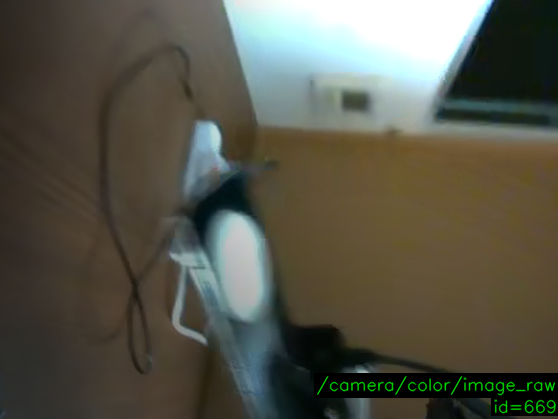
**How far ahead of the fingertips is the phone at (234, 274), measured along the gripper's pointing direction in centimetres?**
Looks like 12.8 centimeters.

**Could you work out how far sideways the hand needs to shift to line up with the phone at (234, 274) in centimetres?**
About 0.7 centimeters to the right.

